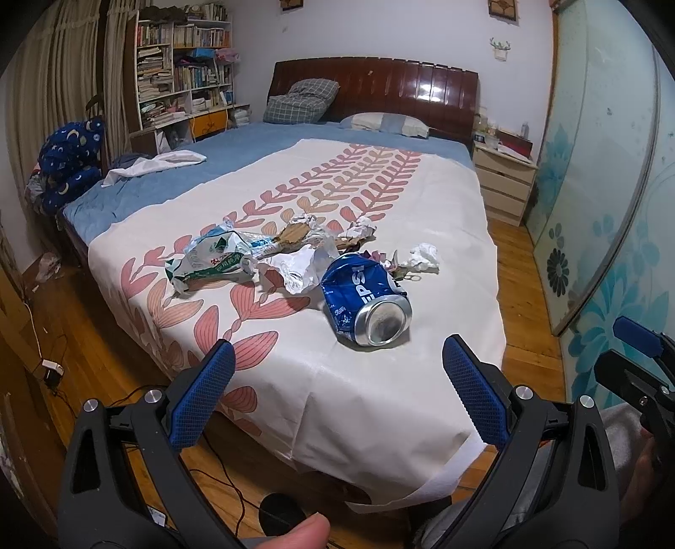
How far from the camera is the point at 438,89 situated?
151.0cm

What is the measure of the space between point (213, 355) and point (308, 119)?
2.02 metres

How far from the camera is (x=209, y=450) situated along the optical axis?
0.54 metres

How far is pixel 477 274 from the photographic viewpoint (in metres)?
0.41

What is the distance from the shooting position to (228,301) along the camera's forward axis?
30.0 centimetres

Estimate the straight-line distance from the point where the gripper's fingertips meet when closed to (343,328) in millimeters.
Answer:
128

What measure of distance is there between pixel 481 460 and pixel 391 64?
2.45 m

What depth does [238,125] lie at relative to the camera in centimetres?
219.5

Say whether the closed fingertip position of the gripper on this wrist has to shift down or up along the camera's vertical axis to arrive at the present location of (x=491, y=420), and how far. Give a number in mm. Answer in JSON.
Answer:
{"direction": "down", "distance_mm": 18}

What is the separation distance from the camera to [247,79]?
2074 mm

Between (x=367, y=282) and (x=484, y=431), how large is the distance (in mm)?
209

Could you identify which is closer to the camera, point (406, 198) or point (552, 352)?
point (406, 198)

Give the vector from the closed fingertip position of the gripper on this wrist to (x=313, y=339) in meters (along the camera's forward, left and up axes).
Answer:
(0.128, 0.024, -0.035)

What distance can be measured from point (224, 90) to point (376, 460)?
3.10 meters

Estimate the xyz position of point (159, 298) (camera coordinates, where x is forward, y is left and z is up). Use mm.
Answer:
(295, 244, -38)

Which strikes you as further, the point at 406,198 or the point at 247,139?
the point at 247,139

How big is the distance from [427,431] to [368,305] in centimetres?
13.3

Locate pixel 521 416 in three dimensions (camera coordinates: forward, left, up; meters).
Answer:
(0.058, -0.060, -0.047)

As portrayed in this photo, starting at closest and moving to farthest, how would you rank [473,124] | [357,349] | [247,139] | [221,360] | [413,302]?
[221,360]
[357,349]
[413,302]
[247,139]
[473,124]

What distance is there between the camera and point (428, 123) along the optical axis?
5.389 ft

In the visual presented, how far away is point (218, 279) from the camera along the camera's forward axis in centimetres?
34.2

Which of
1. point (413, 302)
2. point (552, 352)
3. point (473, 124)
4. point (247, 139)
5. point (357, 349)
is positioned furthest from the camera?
point (473, 124)

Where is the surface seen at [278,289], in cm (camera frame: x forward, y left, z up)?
(32.7, 7.5, -2.3)

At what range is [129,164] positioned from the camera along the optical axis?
50.16 inches

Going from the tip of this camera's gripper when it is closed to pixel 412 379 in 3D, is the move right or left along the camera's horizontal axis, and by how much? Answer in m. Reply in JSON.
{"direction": "right", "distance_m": 0.074}

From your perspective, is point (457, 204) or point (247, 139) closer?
point (457, 204)

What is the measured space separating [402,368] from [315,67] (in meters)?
2.45
